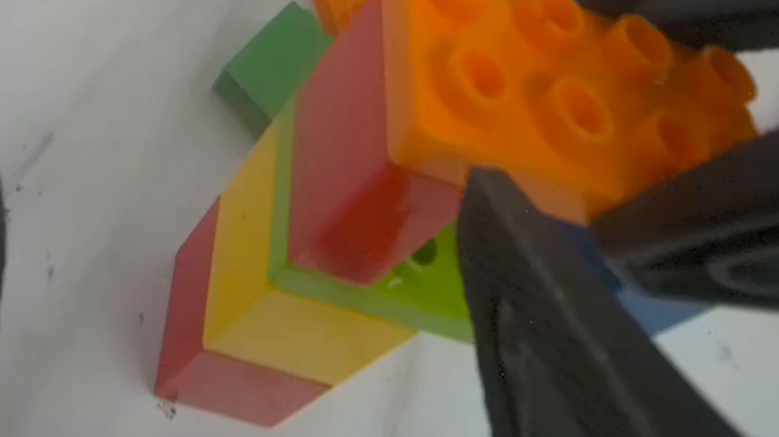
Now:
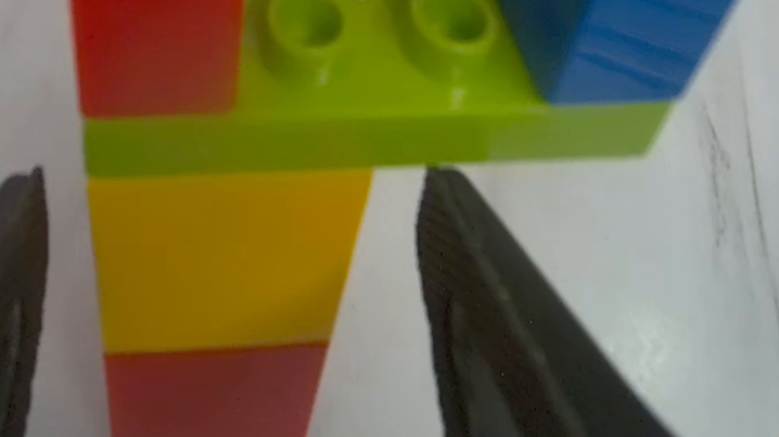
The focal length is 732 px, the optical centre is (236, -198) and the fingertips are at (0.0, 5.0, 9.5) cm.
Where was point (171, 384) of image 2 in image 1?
[227, 372]
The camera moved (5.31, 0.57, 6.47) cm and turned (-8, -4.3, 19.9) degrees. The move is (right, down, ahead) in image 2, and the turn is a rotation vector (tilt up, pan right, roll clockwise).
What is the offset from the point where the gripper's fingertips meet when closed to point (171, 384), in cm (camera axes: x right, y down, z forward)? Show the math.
Match in image 1: (227, 372)
Lens distortion: small
Without the rotation = (227, 372) rotated by (8, 4.3, -19.9) degrees = (442, 193)
Parallax in x = 442 - 171 = 271 px
Pixels from centre = 442 - 236 = 206 px
Depth = (focal length * move right - pixels from centre * move ahead) / parallax = (732 * 5.31 - 206 * 6.47) / 271 = (3886.92 - 1332.82) / 271 = 2554.1 / 271 = 9.4 cm
Right of the camera: about -0.8 cm
Down from the camera: about 7.1 cm
Offset = (right, down, depth) - fingertips = (-0.8, 7.1, 9.4) - (0.0, 5.0, 9.5) = (-0.8, 2.1, -0.1) cm
Is that point where the fingertips would close? maybe
